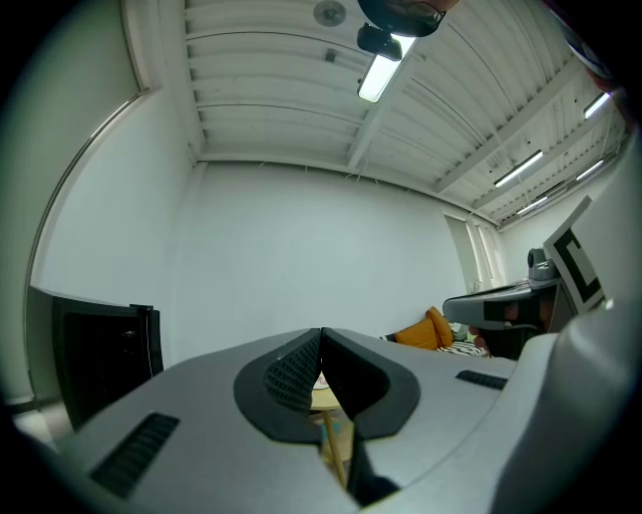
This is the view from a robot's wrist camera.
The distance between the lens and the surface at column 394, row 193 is 2.3 m.
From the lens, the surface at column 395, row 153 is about 1.9 m away.
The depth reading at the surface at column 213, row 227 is 1.4 m.
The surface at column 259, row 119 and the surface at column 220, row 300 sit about 2.0 m from each other.
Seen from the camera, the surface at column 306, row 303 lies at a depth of 1.4 m.
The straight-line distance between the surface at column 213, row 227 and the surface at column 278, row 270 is 0.8 m.
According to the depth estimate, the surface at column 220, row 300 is 1.2 m from the camera.
